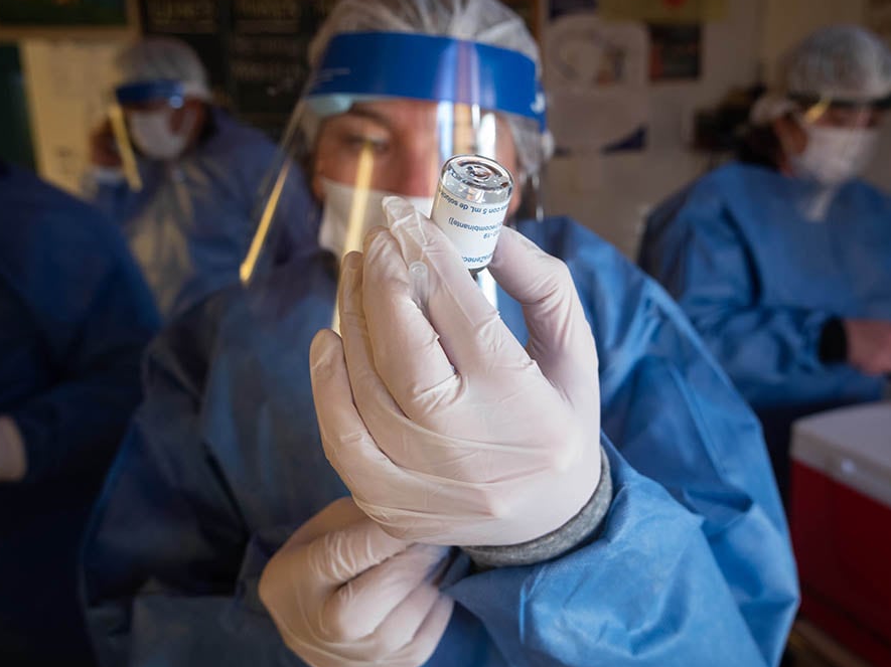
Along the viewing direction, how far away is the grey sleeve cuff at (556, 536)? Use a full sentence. In camera coordinates, the grey sleeve cuff at (556, 536) has a depth of 411 millimetres.
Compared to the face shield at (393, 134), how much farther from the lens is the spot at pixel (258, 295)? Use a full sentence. Measured from the camera, the spot at pixel (258, 295) sits behind the face shield at (393, 134) by 87 millimetres.
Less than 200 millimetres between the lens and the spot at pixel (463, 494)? no
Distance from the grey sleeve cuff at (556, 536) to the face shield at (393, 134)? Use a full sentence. The face shield at (393, 134) and the grey sleeve cuff at (556, 536) sit about 270 millimetres from each other.
